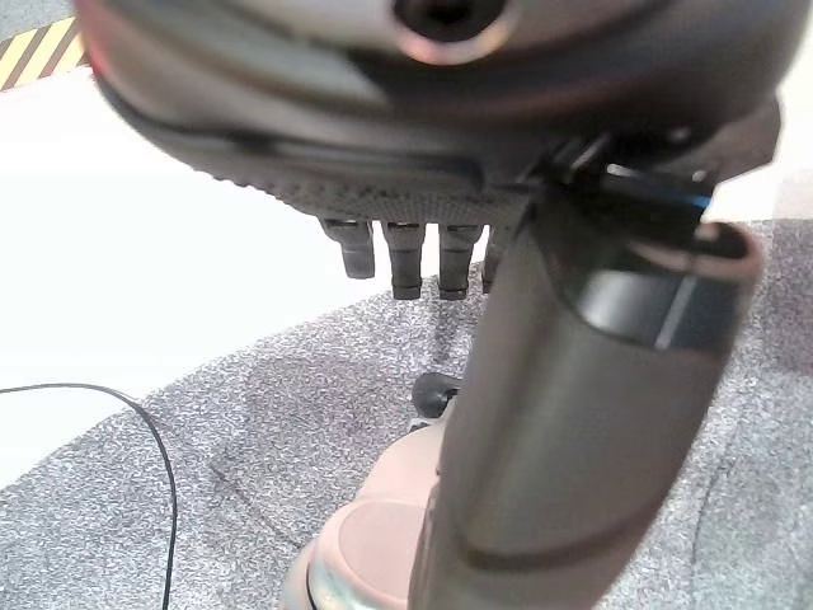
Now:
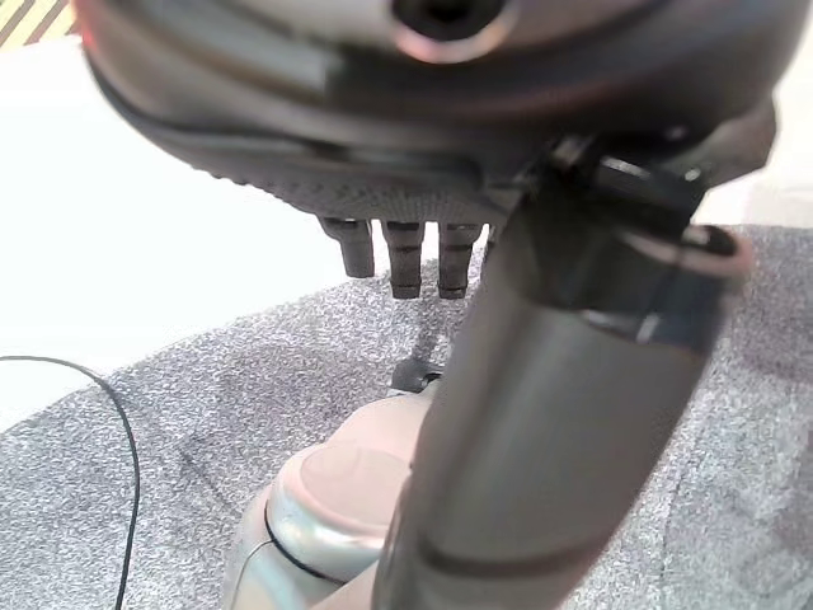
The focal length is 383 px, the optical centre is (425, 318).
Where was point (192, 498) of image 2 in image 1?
[227, 513]
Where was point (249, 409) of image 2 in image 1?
[275, 427]
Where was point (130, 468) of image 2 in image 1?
[167, 486]
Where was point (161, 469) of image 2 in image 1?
[197, 486]
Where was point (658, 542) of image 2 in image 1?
[688, 548]
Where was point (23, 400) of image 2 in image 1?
[64, 426]
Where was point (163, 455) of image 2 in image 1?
[197, 473]
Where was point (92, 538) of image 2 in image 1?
[136, 552]
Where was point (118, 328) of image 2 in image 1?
[148, 354]
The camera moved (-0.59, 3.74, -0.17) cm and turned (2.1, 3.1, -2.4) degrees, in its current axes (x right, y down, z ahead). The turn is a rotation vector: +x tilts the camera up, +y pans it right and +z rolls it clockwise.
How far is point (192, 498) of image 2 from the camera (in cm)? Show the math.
In image 1: (227, 513)
Lens distortion: small
With the camera's turn undone = (227, 513) rotated by (-2.1, -3.1, 2.4) degrees = (187, 528)
Disparity in y = 528 - 498 = 30 px
Pixels from centre = 528 - 318 = 210 px
Depth = (focal length * move down - pixels from centre * move ahead) / disparity = (383 * 3.74 - 210 * (-0.17)) / 30 = (1432.42 - (-35.7)) / 30 = 1468.12 / 30 = 48.9 cm
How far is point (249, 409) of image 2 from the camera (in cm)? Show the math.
In image 1: (275, 427)
Lens distortion: small
With the camera's turn undone = (275, 427) rotated by (-2.1, -3.1, 2.4) degrees = (244, 438)
Disparity in y = 438 - 409 = 29 px
Pixels from centre = 438 - 318 = 120 px
Depth = (focal length * move down - pixels from centre * move ahead) / disparity = (383 * 3.74 - 120 * (-0.17)) / 29 = (1432.42 - (-20.4)) / 29 = 1452.82 / 29 = 50.1 cm
